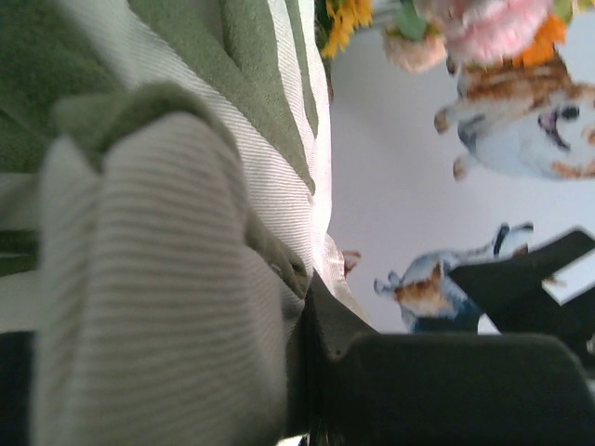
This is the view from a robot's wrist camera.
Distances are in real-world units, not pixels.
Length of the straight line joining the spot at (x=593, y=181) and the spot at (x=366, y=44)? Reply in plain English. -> From the spot at (x=593, y=181) to the spot at (x=366, y=44) it is 495 millimeters.
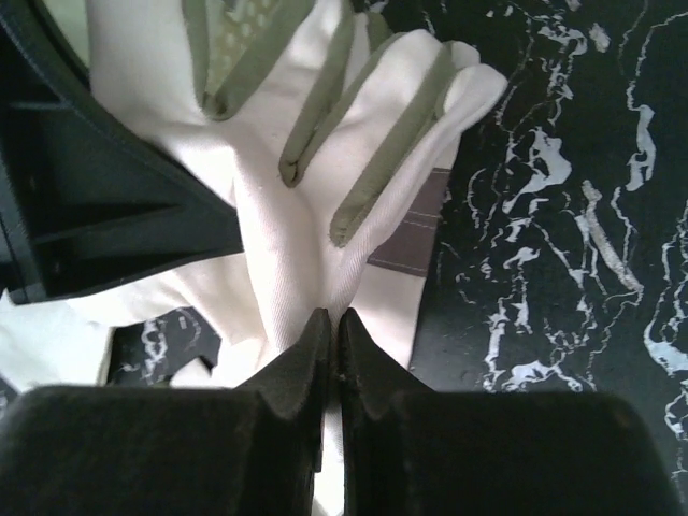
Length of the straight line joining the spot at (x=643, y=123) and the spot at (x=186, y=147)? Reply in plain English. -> From the spot at (x=643, y=123) to the spot at (x=186, y=147) it is 267 millimeters.
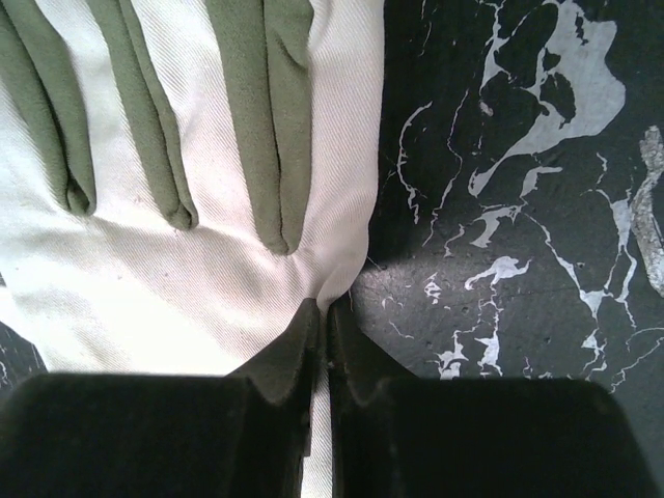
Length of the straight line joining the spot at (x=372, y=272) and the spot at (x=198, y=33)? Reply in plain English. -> From the spot at (x=372, y=272) to the spot at (x=198, y=33) it is 97 millimeters.
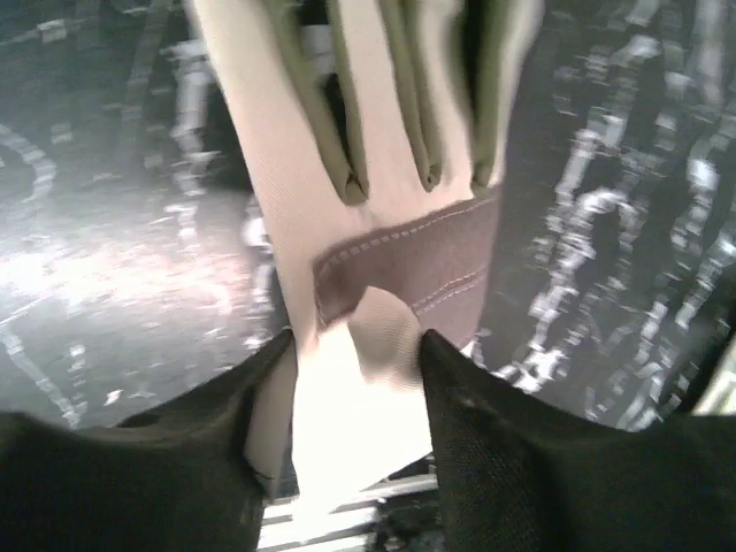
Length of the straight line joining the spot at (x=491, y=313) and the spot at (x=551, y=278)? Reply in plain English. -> From the spot at (x=491, y=313) to the spot at (x=551, y=278) it is 43 millimeters.
